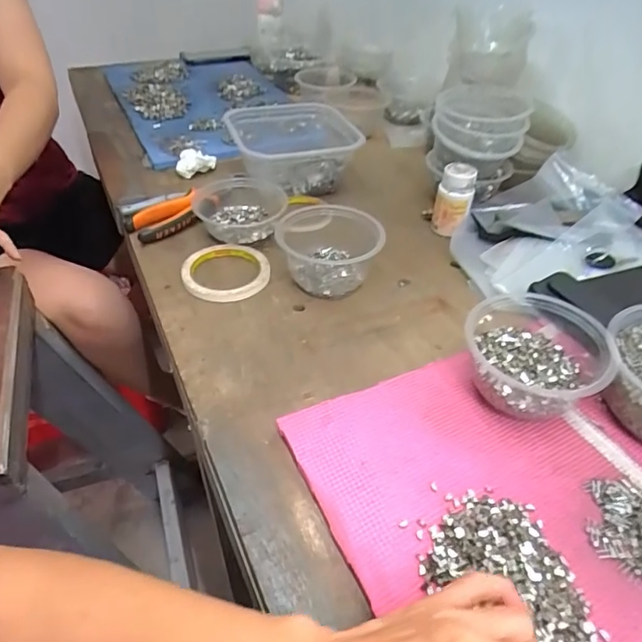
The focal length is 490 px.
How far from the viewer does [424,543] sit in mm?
335

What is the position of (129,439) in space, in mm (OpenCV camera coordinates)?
(-345, 214, 892)

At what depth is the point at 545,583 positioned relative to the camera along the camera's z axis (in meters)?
0.309

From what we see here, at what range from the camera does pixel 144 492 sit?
106.5cm

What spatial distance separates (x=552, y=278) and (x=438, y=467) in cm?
25.8

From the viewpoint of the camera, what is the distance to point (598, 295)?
0.556 meters

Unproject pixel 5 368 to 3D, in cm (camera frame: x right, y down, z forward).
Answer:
(-32.3, 4.9, 50.5)

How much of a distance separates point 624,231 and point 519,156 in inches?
6.54

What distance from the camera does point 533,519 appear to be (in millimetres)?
349

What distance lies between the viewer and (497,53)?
0.696 m

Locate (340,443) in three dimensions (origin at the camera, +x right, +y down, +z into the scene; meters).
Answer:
(0.015, 0.097, 0.389)

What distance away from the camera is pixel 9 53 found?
73.7 cm

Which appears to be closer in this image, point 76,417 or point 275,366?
point 275,366

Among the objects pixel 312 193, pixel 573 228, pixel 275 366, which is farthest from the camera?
pixel 312 193

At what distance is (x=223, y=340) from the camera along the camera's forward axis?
1.599ft

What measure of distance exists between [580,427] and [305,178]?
0.474m

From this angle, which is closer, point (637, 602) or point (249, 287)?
point (637, 602)

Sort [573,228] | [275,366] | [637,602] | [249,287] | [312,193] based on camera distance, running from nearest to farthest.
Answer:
[637,602], [275,366], [249,287], [573,228], [312,193]

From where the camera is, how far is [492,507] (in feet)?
1.143

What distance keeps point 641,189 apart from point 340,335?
0.456 meters

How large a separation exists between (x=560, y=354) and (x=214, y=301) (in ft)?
1.120

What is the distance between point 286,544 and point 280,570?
17 mm

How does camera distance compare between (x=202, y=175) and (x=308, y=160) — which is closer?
(x=308, y=160)
